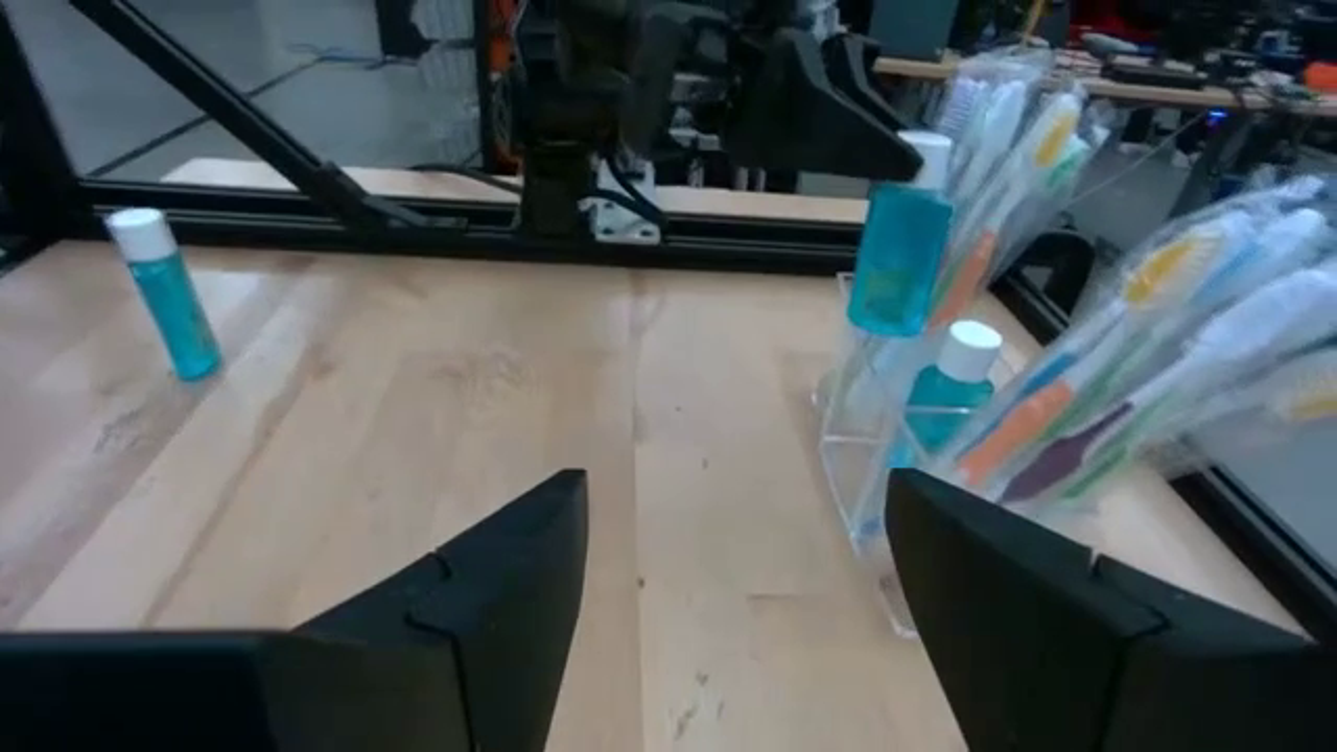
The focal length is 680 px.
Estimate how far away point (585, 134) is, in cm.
47.3
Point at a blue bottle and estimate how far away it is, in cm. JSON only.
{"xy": [136, 226], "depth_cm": 33.0}
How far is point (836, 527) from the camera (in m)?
0.33
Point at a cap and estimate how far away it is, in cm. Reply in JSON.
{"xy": [972, 343], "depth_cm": 29.5}
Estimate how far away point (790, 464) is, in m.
0.36
